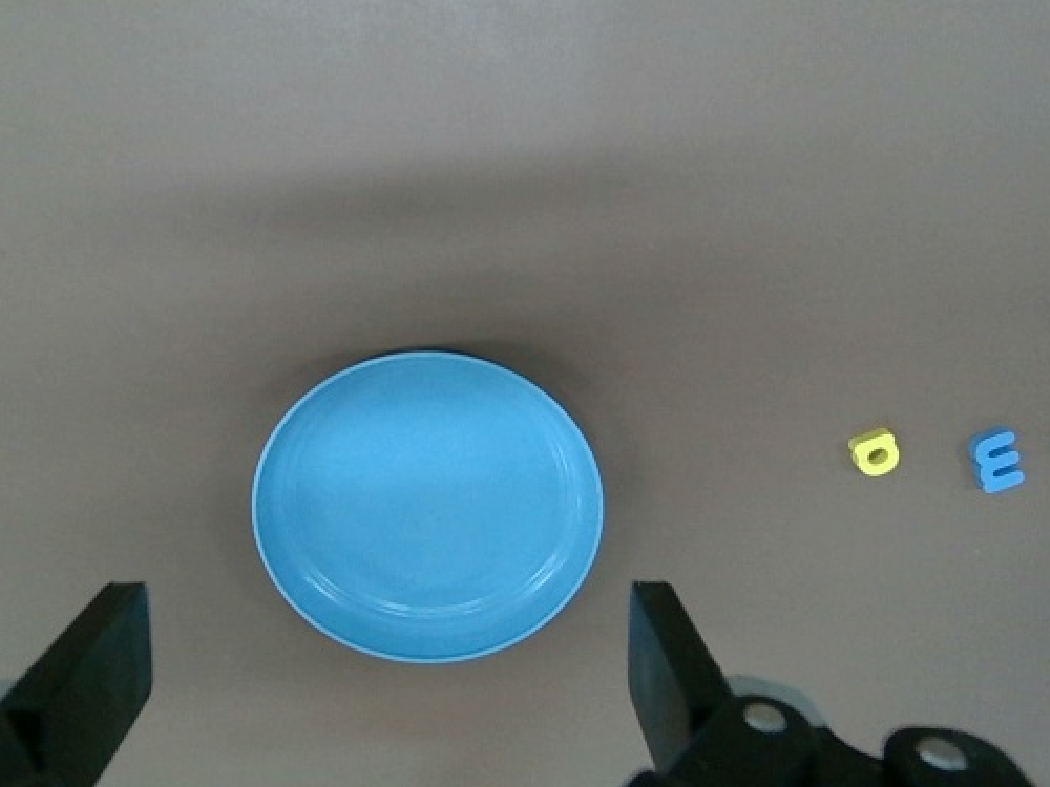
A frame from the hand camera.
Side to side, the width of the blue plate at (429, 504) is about 197 mm.
